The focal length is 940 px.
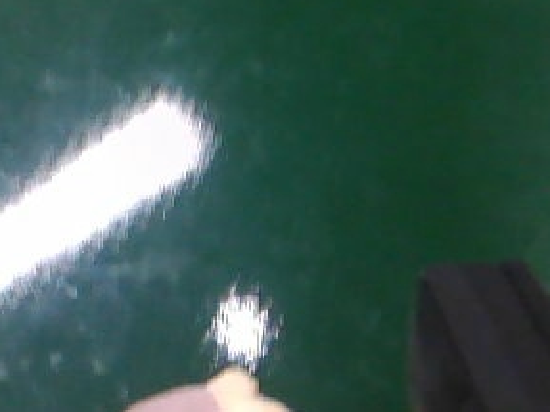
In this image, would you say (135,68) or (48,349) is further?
(135,68)

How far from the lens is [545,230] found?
0.30 meters

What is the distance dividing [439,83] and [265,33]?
62mm

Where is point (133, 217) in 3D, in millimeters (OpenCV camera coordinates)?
(-43, 4, 287)

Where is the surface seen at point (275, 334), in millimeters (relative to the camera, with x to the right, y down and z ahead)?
(0, 36, 273)

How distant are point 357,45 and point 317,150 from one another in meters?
0.05

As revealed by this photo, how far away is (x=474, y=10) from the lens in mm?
339

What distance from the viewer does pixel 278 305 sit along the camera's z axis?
27.8 centimetres

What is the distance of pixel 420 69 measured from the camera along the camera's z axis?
1.064ft

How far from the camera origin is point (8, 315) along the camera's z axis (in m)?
0.27

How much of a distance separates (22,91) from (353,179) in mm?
112

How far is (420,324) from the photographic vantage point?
0.11m

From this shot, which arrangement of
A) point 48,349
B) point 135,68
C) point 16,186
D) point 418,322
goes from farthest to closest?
1. point 135,68
2. point 16,186
3. point 48,349
4. point 418,322

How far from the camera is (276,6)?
0.33 metres

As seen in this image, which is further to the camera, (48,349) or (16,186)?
(16,186)

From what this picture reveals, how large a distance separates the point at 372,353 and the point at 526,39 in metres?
0.13

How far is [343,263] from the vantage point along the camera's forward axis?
28.6 cm

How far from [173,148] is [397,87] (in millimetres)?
79

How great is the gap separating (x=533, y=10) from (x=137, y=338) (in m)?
0.18

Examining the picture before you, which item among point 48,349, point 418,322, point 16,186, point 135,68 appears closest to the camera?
point 418,322

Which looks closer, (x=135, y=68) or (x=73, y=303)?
(x=73, y=303)

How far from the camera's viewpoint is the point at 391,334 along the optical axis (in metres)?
0.28

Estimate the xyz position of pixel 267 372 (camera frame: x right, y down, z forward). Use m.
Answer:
(-0.003, 0.045, 0.268)
